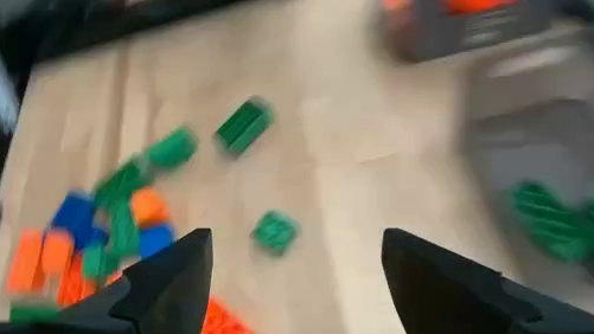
[request] how about pixel (85, 236), is it farther than 80 cm from the camera
[reply] No
[request] Less than 60 cm between the lens and pixel (542, 267)?
[reply] Yes
[request] Quick one: depth of pixel (401, 329), in centimetres? No need to be exact.
[reply] 31 cm
[request] Which one is farther, camera-wise: pixel (333, 192) or pixel (29, 198)?
[reply] Pixel (29, 198)
[request] Where along the depth axis is pixel (376, 113), counting from the camera, in centimetres? No need to be exact.
[reply] 42 cm
